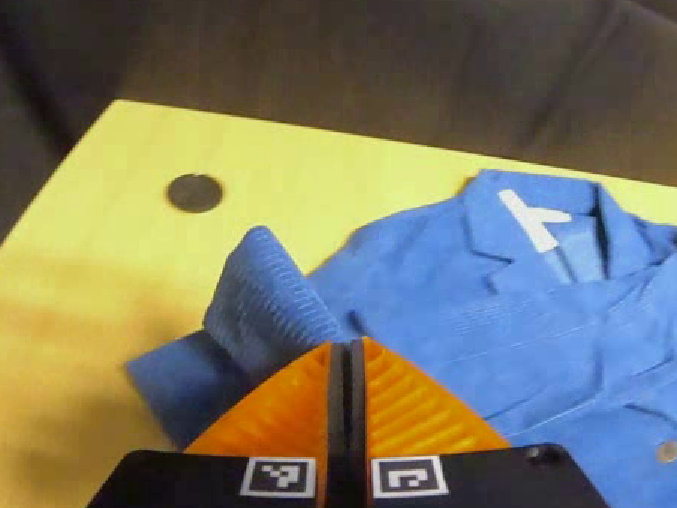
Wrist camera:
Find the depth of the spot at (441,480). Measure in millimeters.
The camera is 77 millimeters from the spot at (441,480).

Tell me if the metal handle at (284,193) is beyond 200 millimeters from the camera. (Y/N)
I don't see the metal handle anywhere in the frame.

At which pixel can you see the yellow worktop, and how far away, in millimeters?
(44,337), 312 millimeters

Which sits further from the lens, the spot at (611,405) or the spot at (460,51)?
Farther: the spot at (460,51)

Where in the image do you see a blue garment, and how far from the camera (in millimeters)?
(583,337), 385 millimeters

